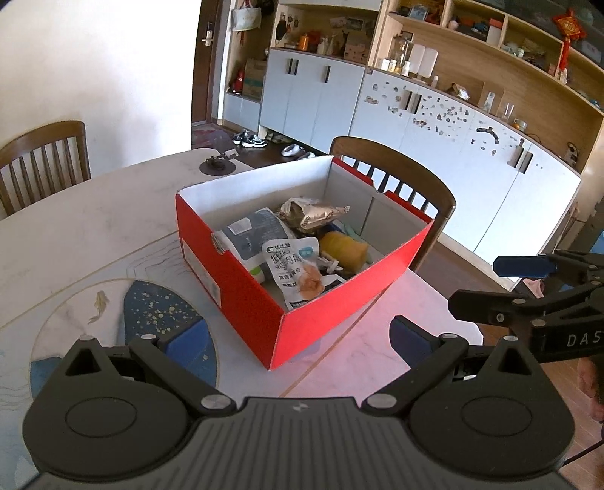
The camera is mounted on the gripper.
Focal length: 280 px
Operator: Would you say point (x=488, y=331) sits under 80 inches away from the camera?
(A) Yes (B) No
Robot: A
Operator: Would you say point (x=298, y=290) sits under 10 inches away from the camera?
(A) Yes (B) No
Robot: B
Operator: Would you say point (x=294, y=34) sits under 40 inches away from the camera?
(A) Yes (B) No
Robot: B
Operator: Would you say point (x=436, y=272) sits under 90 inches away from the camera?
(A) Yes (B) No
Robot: A
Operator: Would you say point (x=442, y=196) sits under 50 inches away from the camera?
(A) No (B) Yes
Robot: B
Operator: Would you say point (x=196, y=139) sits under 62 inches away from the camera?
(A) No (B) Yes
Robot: A
